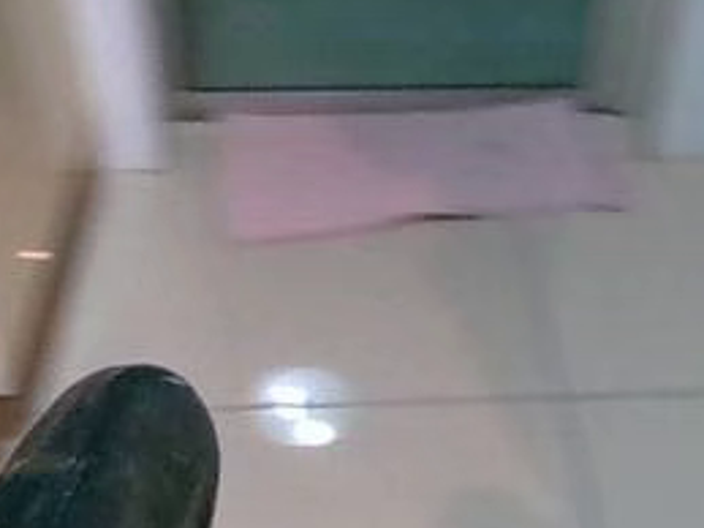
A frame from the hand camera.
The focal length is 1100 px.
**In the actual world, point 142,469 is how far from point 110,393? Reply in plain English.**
Point 110,393 lies at a distance from point 142,469 of about 0.4 inches.

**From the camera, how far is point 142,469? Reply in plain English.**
The z-distance from the camera to point 142,469 is 3.2 inches.

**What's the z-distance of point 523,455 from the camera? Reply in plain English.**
Looking through the camera, point 523,455 is about 40.2 inches away.

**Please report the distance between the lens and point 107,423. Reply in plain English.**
Point 107,423 lies at roughly 3.3 inches from the camera.

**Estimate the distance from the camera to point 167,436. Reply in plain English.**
Relative to the camera, point 167,436 sits at a depth of 3.5 inches.

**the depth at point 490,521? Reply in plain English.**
The camera depth at point 490,521 is 38.0 inches.

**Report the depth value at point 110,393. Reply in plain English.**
The depth of point 110,393 is 3.5 inches.

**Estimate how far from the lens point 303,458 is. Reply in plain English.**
The camera sees point 303,458 at a depth of 40.5 inches.

